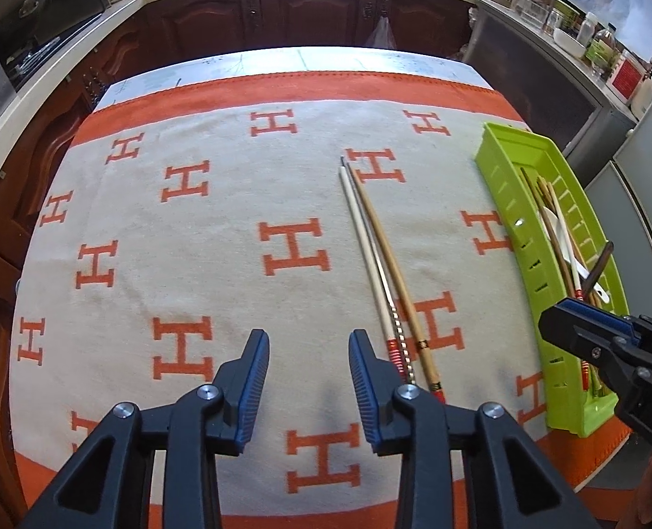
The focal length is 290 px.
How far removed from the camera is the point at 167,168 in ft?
0.785

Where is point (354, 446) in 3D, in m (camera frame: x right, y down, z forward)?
(0.020, 0.115, 0.156)

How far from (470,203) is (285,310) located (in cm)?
19.5

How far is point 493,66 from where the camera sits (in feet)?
2.181

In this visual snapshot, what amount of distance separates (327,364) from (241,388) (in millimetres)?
105

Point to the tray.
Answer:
(534,263)

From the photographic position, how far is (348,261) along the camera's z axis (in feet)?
0.693

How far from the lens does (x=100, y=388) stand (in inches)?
5.97

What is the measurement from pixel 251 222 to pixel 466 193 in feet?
0.655

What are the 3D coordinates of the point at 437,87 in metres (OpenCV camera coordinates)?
(0.164, -0.252, 0.337)

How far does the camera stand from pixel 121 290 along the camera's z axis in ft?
0.609

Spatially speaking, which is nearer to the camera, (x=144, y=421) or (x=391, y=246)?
(x=144, y=421)

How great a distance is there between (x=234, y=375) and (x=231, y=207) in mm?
167

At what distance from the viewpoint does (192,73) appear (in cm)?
32.9

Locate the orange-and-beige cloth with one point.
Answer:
[176,268]

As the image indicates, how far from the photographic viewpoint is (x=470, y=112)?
0.318 metres

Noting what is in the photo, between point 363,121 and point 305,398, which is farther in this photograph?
point 363,121

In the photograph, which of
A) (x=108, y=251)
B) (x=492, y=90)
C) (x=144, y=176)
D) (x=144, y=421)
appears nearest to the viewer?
(x=144, y=421)

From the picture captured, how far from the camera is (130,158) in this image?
24.4cm
